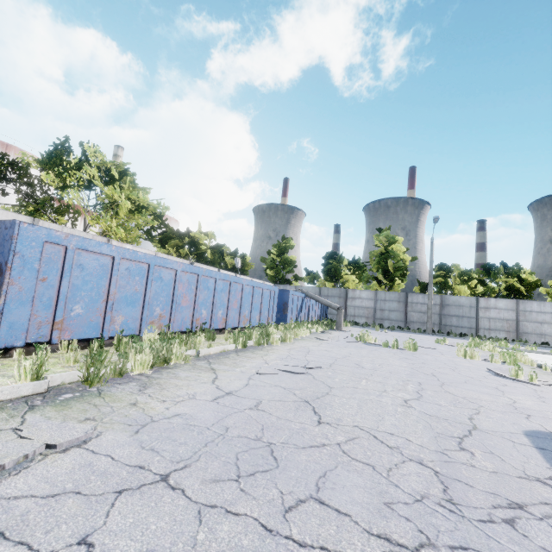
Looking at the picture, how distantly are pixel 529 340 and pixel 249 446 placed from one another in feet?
99.2

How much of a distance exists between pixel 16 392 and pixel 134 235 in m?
16.7

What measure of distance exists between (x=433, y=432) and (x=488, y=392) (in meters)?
3.22

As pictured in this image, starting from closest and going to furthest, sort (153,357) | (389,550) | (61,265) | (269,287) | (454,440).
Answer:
(389,550), (454,440), (153,357), (61,265), (269,287)

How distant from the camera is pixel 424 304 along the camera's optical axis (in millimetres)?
26438

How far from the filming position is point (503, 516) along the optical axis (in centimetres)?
195

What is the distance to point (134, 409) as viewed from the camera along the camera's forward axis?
3.13m

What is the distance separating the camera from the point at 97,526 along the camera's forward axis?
5.08ft

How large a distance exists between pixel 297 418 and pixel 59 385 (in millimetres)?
3139

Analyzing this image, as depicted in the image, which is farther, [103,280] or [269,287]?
[269,287]

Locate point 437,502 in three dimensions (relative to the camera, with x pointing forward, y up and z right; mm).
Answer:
(2027, -1663, 1188)

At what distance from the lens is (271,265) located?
33281 millimetres

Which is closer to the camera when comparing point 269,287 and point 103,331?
point 103,331

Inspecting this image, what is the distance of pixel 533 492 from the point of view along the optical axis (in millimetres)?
2270

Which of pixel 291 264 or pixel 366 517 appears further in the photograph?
pixel 291 264

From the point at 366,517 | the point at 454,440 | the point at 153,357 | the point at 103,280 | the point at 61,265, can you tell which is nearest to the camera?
the point at 366,517

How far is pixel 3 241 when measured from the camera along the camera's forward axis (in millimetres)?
4602

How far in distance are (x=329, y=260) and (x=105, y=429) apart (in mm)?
32302

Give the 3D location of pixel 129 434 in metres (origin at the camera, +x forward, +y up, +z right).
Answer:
(2.58, -1.48, -1.37)

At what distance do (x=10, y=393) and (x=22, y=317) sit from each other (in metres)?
2.20

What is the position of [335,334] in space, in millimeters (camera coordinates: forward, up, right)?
(15617, -3294, 3392)

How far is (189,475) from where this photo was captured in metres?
2.06

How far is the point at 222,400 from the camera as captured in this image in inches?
144
